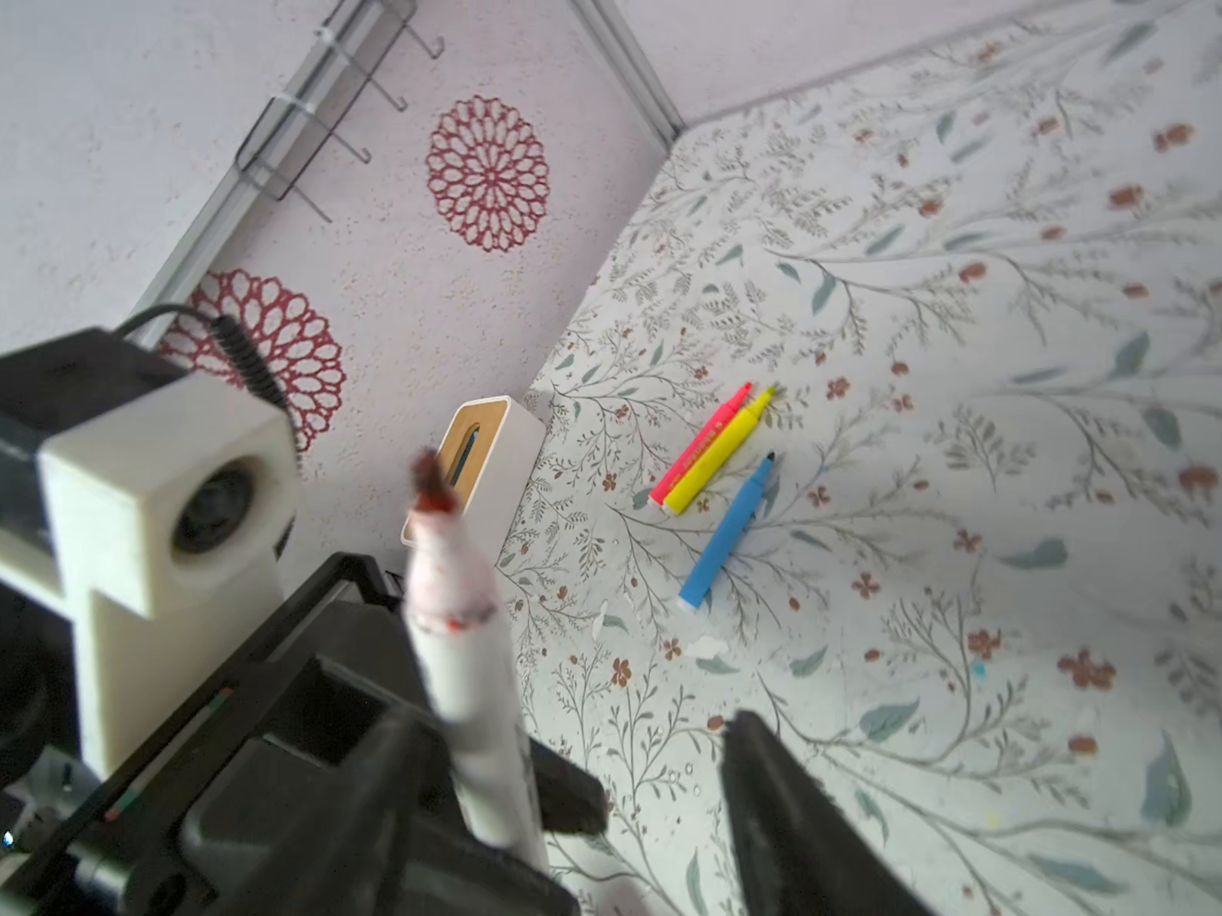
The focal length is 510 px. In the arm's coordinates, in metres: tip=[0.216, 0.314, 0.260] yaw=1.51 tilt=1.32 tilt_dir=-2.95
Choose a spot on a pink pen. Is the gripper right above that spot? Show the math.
Pink pen: pixel (702, 441)
Where the gripper would land: (566, 740)
Gap right in the picture: about -0.057 m, after correcting for the viewing angle (in raw pixels, the point is right of the landing spot)
Gap up in the picture: about 0.257 m
Picture right, in the arm's axes = (cos(yaw), sin(yaw)) = (cos(1.51), sin(1.51)) = (0.061, 0.998)
Picture up, in the arm's axes = (-sin(yaw), cos(yaw)) = (-0.998, 0.061)
Move = gap right * picture right + gap up * picture up = -0.057 * (0.061, 0.998) + 0.257 * (-0.998, 0.061) = (-0.260, -0.041) m
Target = tip + move = (0.216, 0.314) + (-0.260, -0.041) = (-0.044, 0.273) m
Distance to move = sqrt((-0.260)^2 + (-0.041)^2) = 0.263 m
Lined up (within 0.02 m)? 0.263 >= 0.02, so no
